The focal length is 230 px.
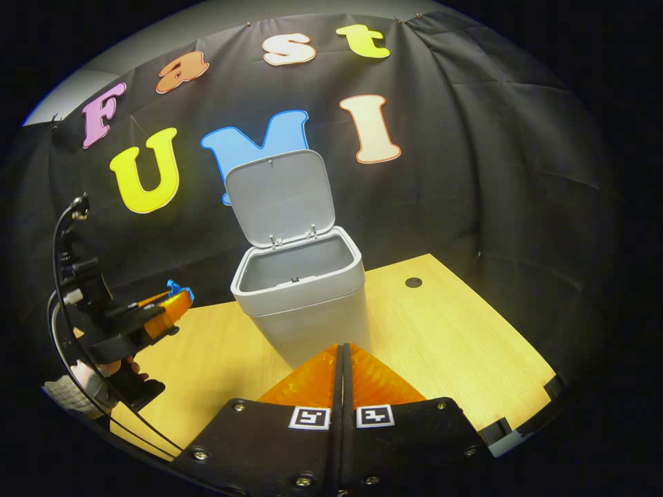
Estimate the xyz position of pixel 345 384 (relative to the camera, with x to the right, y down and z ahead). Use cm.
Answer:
(0.6, 7.7, 9.1)

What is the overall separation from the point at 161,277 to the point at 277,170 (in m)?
0.702

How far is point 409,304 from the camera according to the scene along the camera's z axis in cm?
58.1

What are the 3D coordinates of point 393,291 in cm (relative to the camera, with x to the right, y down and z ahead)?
(19.2, 15.3, 65.3)

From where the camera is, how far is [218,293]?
0.768 meters

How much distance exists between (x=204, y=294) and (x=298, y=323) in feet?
2.077

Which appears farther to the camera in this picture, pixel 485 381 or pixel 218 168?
pixel 218 168

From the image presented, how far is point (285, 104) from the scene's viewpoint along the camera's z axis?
21.90 inches

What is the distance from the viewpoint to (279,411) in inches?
2.39

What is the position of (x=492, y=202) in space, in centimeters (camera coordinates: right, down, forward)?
(61.1, -20.7, 66.3)

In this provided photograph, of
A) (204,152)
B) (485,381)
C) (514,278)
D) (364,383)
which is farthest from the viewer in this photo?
(514,278)

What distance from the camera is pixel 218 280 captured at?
75.0 cm

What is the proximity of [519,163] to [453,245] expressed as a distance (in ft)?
1.613

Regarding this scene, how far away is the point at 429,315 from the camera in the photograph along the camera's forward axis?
520 mm

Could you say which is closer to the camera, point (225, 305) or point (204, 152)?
point (204, 152)

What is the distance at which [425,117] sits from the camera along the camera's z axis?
63.0 cm

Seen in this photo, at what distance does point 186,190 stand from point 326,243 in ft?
1.760

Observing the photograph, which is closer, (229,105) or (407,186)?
(229,105)

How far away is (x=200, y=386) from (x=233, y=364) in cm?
12.7

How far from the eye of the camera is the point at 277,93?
532mm

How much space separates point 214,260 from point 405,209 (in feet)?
2.420

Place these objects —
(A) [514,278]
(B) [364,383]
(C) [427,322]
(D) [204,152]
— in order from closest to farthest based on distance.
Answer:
(B) [364,383], (C) [427,322], (D) [204,152], (A) [514,278]

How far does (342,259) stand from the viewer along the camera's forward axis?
1.557 feet
